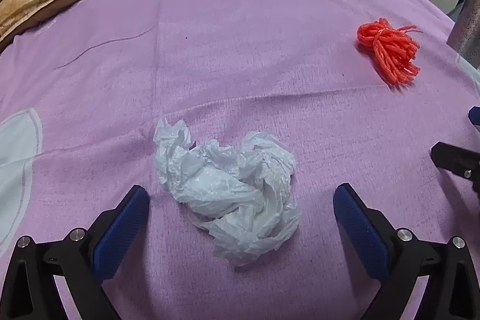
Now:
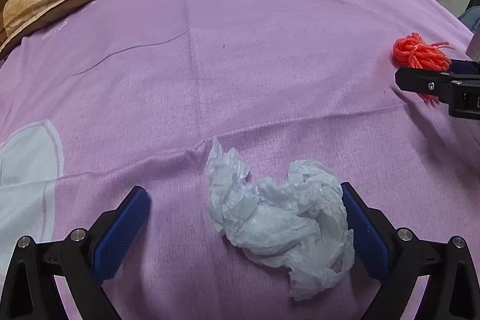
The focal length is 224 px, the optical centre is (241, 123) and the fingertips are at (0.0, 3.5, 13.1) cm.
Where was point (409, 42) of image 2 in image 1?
[373, 27]
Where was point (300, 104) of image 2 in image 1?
[244, 85]
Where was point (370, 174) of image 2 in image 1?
[314, 154]
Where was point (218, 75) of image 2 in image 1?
[177, 63]
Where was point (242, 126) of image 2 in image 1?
[188, 106]
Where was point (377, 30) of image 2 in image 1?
[343, 17]
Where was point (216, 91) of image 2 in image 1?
[172, 77]
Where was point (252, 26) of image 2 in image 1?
[217, 18]
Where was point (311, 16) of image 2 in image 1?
[276, 7]
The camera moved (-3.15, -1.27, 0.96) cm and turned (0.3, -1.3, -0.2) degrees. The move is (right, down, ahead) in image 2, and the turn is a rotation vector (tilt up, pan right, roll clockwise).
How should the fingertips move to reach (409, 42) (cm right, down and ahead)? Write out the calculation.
Match in image 1: (373, 27)
Lens distortion: too large to triangulate
Depth by eye ≈ 15.3 cm
Right of the camera ≈ 15.5 cm
Down from the camera ≈ -7.4 cm
From the fingertips = (right, down, depth) − fingertips = (15.5, -7.4, 15.3) − (0.0, 3.5, 13.1) = (15.5, -10.9, 2.2) cm
Is that point where the fingertips would close? no
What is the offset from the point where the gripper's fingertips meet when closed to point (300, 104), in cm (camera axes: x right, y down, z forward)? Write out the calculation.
Match in image 1: (244, 85)
Lens distortion: small
With the camera's turn undone = (244, 85) rotated by (-0.3, 1.3, 0.2) degrees = (249, 86)
Disparity in x = 249 − 300 = -51 px
Pixels from centre = 249 − 241 = 8 px
Depth = (focal length × move right − pixels from centre × move ahead) ÷ disparity = (224 × (-3.15) − 8 × 0.96) ÷ (-51) = (-705.6 − 7.68) ÷ (-51) = -713.28 ÷ (-51) = 14.0 cm
Right of the camera = (x − centre x) × depth ÷ focal length = (300 − 241) × 14.0 ÷ 224 = 3.7 cm
Down from the camera = (y − centre y) × depth ÷ focal length = (104 − 123) × 14.0 ÷ 224 = -1.2 cm
From the fingertips = (right, down, depth) − fingertips = (3.7, -1.2, 14.0) − (0.0, 3.5, 13.1) = (3.7, -4.7, 0.9) cm
Is that point where the fingertips would close? no
